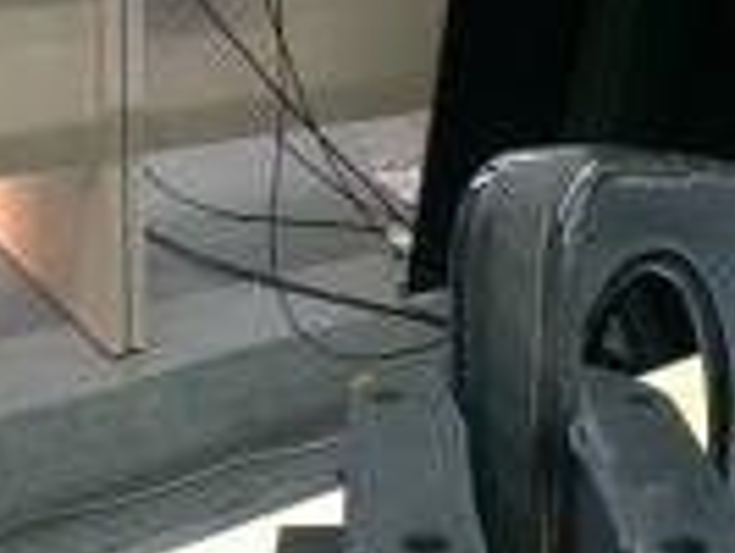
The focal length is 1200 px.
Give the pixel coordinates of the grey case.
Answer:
(654,284)

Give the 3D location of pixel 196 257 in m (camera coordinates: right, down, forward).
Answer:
(-0.309, -0.032, 2.191)

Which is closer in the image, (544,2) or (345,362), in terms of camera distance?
(544,2)

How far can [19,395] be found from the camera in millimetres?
1769

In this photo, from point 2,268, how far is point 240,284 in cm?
41.7

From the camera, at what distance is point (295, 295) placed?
6.809 feet

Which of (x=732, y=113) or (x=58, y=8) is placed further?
(x=58, y=8)

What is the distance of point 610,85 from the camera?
1516mm

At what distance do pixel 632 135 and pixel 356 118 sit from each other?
1.695ft

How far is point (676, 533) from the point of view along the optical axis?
8.0 centimetres

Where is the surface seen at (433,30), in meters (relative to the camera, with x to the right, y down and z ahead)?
(0.105, -0.379, 1.898)

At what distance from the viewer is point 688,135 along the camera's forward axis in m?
1.502

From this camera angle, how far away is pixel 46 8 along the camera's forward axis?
1.590 metres

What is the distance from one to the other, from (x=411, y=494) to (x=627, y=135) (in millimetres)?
1491

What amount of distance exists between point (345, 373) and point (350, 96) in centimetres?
42.8

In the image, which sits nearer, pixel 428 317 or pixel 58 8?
pixel 58 8

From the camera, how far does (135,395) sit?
1.790 metres

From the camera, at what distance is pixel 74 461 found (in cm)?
163.0
